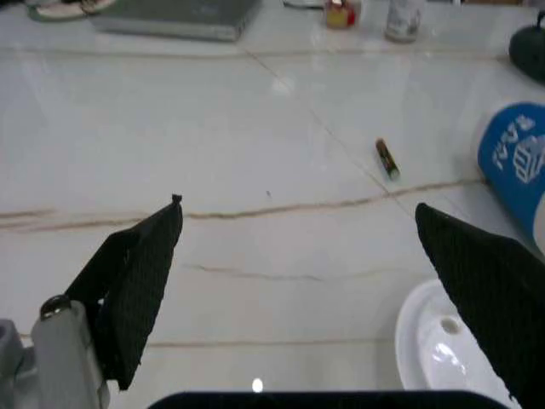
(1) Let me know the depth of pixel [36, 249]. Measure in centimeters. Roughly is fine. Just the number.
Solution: 26
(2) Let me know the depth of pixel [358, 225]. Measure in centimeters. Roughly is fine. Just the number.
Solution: 26
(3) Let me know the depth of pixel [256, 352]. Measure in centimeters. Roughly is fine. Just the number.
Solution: 20
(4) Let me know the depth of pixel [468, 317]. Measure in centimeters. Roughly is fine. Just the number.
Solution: 9
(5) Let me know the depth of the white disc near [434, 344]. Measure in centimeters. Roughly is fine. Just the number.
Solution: 19
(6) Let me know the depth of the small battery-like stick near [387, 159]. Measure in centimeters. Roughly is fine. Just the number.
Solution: 30
